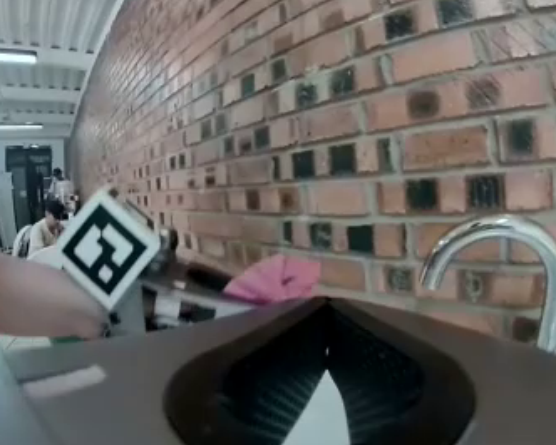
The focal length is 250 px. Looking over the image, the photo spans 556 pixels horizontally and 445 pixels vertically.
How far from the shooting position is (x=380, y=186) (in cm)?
32.9

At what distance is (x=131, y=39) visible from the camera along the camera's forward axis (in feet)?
3.653

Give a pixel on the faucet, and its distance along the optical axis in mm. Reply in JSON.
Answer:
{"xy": [555, 286], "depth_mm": 147}

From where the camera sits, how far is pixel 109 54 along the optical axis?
1.591 metres

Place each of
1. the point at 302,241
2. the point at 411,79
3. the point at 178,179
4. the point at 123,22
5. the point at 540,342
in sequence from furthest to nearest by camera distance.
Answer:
the point at 123,22 → the point at 178,179 → the point at 302,241 → the point at 411,79 → the point at 540,342

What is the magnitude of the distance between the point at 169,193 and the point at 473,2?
0.898 meters

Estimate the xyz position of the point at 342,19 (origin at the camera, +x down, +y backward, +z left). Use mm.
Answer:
(-316, -306, -90)

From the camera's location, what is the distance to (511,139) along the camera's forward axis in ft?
0.648

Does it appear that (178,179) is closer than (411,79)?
No

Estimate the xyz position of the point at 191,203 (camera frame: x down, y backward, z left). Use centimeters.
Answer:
(-5.0, -72.4, 24.7)

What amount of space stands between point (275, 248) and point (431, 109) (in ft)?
1.216

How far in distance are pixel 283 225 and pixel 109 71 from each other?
6.490ft

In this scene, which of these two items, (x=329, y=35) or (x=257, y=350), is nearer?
(x=257, y=350)

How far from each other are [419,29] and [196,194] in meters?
0.637

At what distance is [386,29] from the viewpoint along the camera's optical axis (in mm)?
265

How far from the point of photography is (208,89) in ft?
1.925

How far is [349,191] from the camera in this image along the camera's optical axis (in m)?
0.367

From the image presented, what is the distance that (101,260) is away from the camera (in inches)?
6.92
